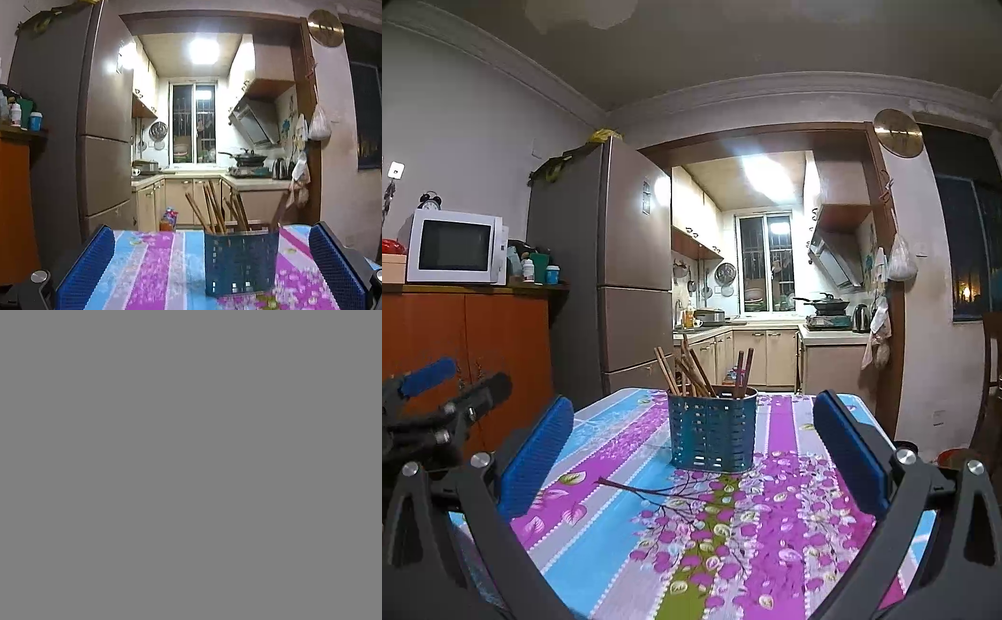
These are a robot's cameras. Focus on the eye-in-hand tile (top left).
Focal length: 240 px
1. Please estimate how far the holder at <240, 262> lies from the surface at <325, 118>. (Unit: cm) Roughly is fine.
About 149 cm
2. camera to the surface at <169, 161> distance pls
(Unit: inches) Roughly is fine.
About 151 in
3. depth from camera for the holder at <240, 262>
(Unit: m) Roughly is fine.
About 0.42 m
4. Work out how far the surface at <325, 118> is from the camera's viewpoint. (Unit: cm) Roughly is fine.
About 154 cm
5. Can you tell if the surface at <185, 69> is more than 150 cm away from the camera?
Yes
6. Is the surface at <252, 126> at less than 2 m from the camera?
No
